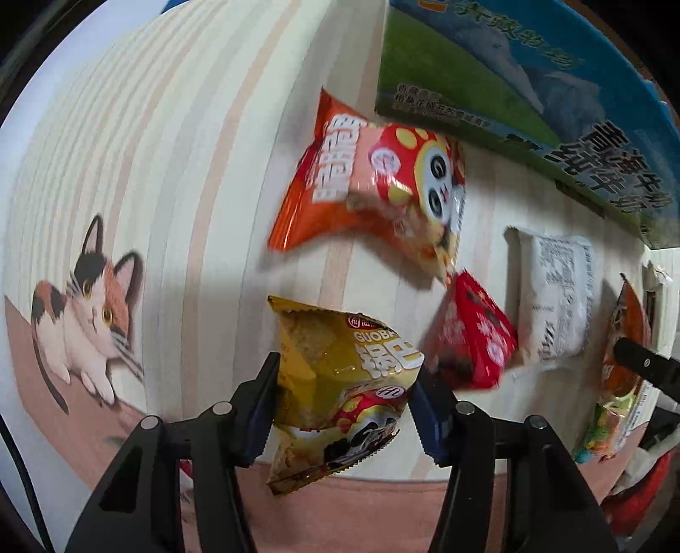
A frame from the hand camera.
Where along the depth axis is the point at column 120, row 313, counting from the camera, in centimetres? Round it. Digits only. 17
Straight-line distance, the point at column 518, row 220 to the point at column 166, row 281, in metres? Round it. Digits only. 0.27
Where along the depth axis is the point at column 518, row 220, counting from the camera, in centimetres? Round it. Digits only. 16
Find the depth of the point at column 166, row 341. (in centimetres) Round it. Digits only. 17
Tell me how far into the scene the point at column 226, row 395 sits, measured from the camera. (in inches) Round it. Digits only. 7
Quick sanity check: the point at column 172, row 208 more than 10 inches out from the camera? no
